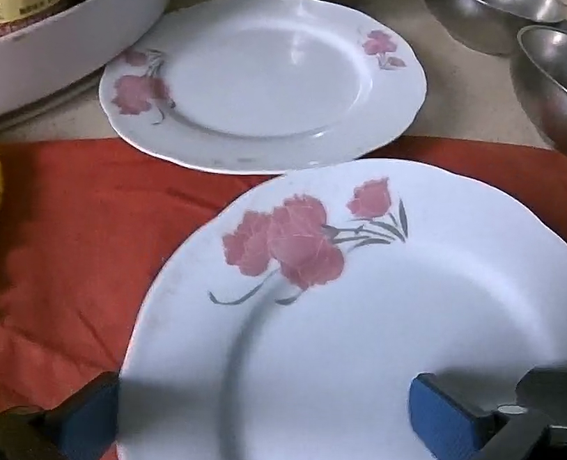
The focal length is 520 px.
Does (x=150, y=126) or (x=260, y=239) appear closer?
(x=260, y=239)

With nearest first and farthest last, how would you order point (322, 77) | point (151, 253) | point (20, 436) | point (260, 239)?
point (20, 436), point (260, 239), point (151, 253), point (322, 77)

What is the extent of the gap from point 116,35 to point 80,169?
85mm

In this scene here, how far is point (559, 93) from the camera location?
0.245 meters

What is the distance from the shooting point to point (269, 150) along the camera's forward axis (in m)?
0.234

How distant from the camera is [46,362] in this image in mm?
171

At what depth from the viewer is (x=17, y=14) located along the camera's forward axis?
20.8cm

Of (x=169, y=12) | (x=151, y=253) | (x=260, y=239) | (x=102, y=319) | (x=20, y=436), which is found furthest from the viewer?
(x=169, y=12)

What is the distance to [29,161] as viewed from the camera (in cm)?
23.3

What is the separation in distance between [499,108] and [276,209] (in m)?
0.218

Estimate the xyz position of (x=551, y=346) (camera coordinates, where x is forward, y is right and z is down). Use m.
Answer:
(0.155, 0.090, 0.038)

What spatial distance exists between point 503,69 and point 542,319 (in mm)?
253

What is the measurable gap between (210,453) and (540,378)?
0.102 metres

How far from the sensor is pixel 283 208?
0.548ft

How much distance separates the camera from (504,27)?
313mm

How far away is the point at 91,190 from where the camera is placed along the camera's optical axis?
226 millimetres

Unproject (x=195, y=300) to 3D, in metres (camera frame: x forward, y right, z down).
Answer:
(0.150, -0.026, 0.021)

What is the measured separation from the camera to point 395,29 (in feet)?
1.183

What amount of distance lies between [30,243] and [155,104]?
0.096m

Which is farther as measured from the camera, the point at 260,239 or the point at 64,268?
the point at 64,268

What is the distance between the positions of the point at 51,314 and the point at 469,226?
15.7 centimetres

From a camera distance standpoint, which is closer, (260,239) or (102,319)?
(260,239)

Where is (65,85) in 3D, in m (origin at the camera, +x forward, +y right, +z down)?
(0.252, -0.115, -0.078)
